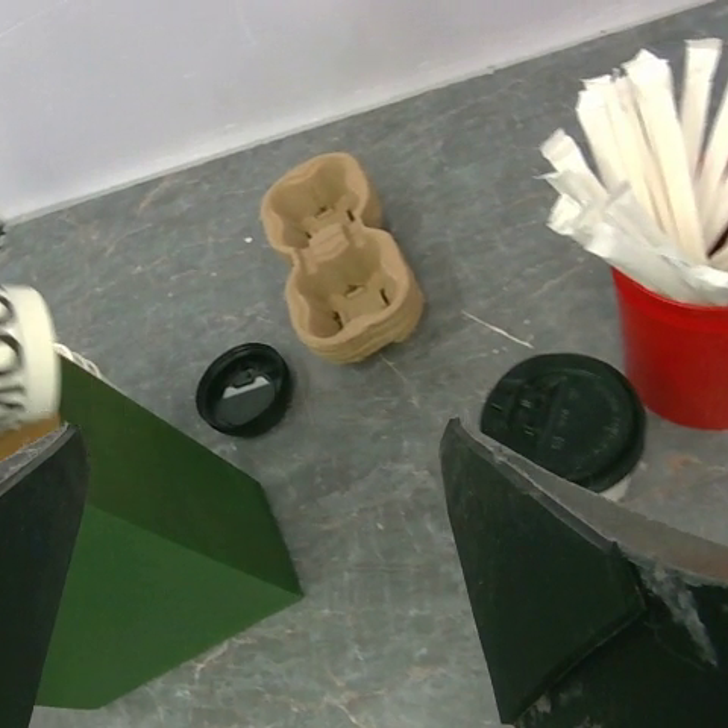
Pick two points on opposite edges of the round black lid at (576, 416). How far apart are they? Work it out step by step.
True size ≈ 8.2 cm
Edges: (502, 379), (641, 449)
Size in the image = √((641 − 502)² + (449 − 379)²) = 156 px
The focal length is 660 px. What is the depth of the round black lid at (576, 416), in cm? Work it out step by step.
Depth = focal length × true size / size in the image = 660 × 8.2 / 156 = 34.7 cm
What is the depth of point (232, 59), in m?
0.744
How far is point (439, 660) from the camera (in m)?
0.452
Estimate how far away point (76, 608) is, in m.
0.405
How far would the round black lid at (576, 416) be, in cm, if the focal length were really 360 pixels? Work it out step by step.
Depth = focal length × true size / size in the image = 360 × 8.2 / 156 = 18.9 cm
